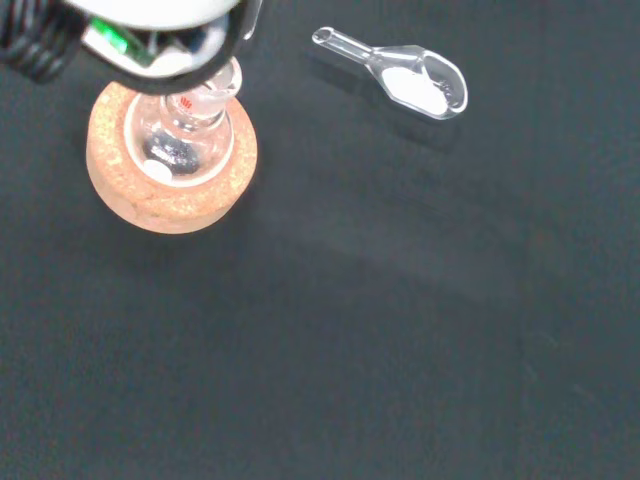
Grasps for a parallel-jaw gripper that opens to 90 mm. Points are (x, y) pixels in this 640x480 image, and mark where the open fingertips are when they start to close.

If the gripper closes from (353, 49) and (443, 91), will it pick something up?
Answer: No

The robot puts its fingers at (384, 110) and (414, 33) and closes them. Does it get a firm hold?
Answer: Yes

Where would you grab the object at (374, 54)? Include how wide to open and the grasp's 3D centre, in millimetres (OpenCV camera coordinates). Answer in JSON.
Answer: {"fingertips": [[402, 119], [424, 36]], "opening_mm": 68, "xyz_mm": [58, -106, 393]}

